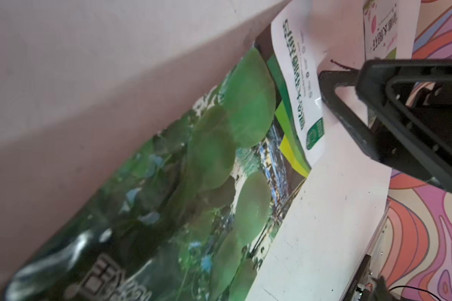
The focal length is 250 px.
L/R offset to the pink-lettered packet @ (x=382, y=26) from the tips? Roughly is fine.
Right: 0.15 m
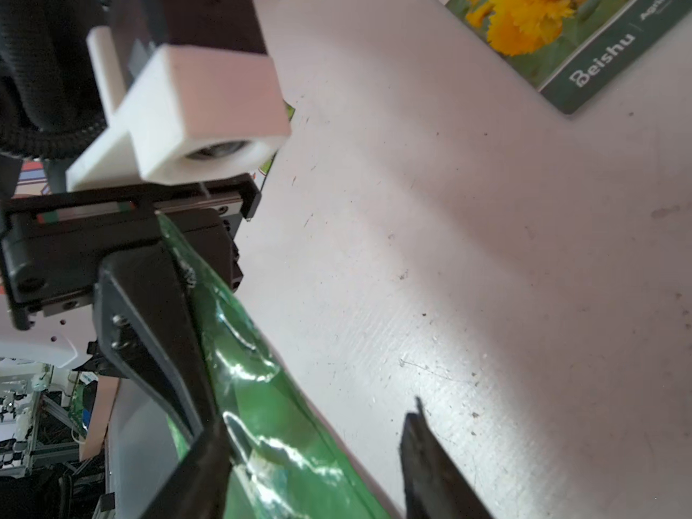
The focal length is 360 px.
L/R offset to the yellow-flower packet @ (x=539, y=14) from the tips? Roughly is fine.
Right: 0.13 m
